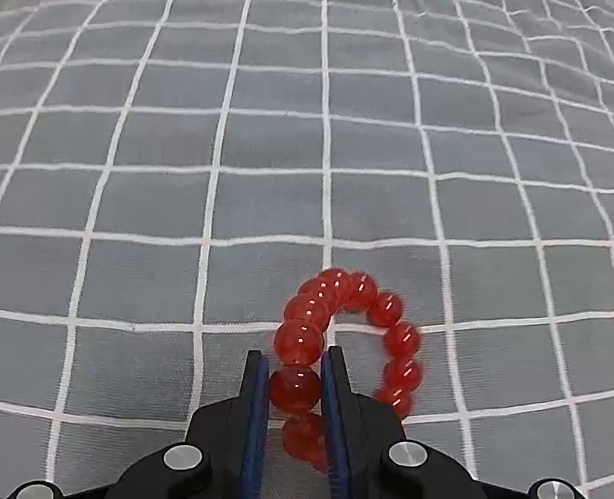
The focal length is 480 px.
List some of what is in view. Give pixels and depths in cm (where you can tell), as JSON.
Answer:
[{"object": "red bead bracelet", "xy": [378, 322]}, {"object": "grey checked bedspread", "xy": [218, 53], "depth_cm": 24.8}]

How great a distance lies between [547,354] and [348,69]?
0.583 ft

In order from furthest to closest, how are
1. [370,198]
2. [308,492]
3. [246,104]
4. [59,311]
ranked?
[246,104], [370,198], [59,311], [308,492]

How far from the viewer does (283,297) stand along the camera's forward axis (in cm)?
18.0

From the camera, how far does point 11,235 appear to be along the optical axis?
0.178 meters

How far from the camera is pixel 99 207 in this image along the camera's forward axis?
0.190 metres

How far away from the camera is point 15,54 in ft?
0.777

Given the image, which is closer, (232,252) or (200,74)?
(232,252)

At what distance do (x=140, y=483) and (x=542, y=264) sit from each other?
192 millimetres

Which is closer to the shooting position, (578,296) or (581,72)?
(578,296)

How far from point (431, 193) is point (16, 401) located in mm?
194

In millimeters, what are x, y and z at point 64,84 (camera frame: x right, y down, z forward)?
(-131, -90, 225)

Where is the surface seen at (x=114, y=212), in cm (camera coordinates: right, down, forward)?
(-8.1, -1.6, 19.0)

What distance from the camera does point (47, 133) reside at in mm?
207

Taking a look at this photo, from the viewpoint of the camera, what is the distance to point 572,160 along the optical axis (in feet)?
0.789

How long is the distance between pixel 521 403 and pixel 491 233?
77mm

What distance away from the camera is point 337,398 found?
0.097m

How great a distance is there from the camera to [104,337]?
0.537 feet
